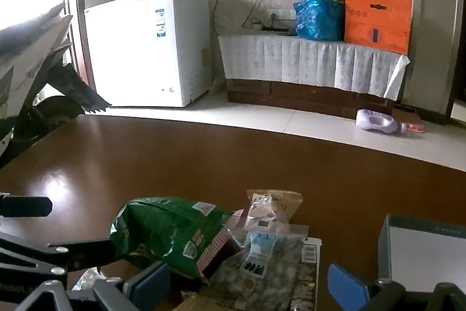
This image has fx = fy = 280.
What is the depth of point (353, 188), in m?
0.369
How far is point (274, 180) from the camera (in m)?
0.390
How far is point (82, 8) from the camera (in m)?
1.610
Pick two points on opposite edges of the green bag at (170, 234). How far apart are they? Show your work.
Real span ≈ 10.2 cm
Opposite edges: (114, 221), (223, 246)
Span in pixels = √((223 - 114)² + (246 - 221)²) = 112 px
